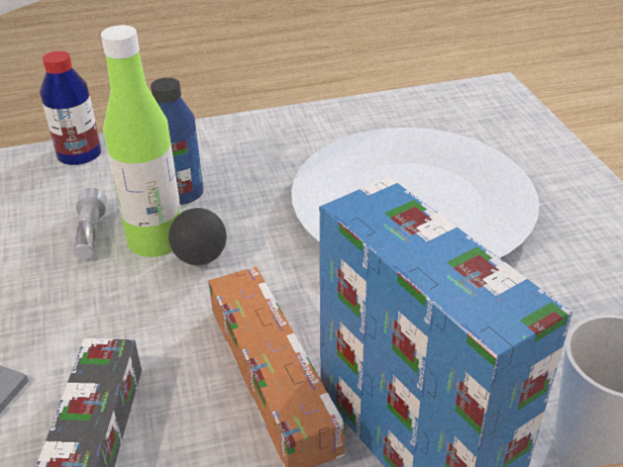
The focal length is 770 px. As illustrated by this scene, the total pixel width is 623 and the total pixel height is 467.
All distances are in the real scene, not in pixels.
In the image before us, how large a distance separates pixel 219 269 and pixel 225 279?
0.246 ft

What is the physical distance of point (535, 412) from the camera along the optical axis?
1.607 feet

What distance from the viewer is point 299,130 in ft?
3.19

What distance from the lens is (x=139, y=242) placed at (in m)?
0.78

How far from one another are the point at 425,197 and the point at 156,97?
0.31 m

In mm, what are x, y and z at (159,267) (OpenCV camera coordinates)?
(-152, 34, 774)

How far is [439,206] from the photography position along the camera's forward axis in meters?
0.84

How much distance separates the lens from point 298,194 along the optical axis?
0.84 metres

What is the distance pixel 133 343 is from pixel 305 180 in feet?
0.99

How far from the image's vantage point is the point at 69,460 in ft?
1.81

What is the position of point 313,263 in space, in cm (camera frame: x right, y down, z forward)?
(0.2, 3.0, 77.6)

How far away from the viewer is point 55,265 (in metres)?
0.78

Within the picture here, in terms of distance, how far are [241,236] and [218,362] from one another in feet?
0.57

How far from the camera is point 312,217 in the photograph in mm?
810

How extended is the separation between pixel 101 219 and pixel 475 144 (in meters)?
0.44

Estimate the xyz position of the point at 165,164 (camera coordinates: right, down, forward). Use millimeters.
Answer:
(-139, -66, 733)

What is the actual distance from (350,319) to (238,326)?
0.458 ft

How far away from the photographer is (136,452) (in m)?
0.60
